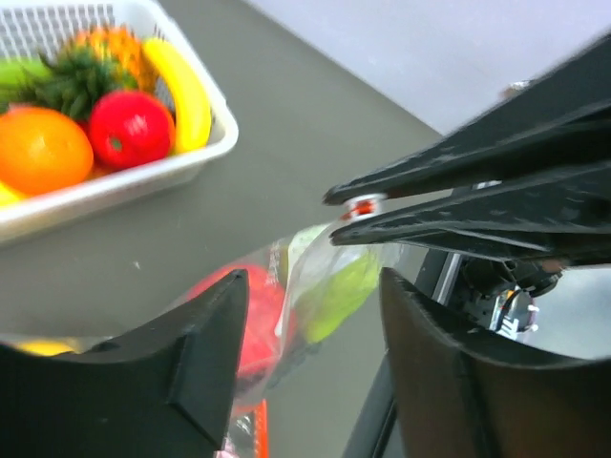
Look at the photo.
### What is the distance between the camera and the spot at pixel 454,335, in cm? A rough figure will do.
8 cm.

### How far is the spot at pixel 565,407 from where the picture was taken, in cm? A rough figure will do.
4 cm.

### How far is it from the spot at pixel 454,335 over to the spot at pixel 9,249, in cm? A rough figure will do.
45 cm.

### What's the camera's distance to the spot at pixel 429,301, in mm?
107 mm.

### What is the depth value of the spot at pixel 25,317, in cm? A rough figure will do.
36 cm.

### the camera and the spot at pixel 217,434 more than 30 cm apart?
No.

